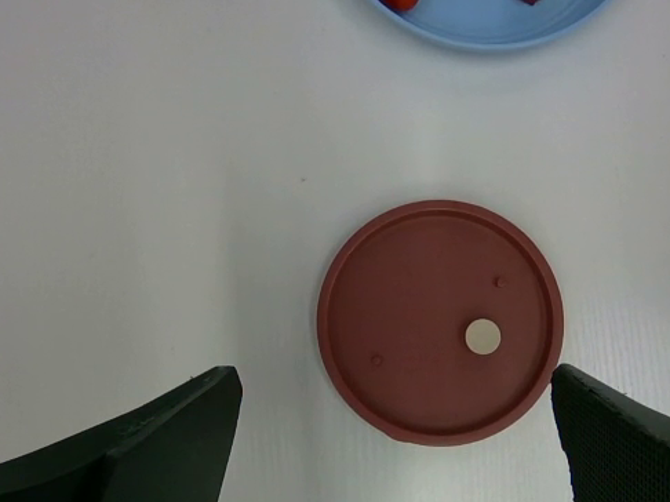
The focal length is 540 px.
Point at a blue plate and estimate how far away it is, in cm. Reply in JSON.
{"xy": [468, 13], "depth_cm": 34.0}
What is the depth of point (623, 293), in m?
0.33
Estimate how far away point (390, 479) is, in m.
0.32
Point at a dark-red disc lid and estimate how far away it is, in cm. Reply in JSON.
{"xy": [440, 316], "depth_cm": 32.5}
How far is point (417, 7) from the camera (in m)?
0.34
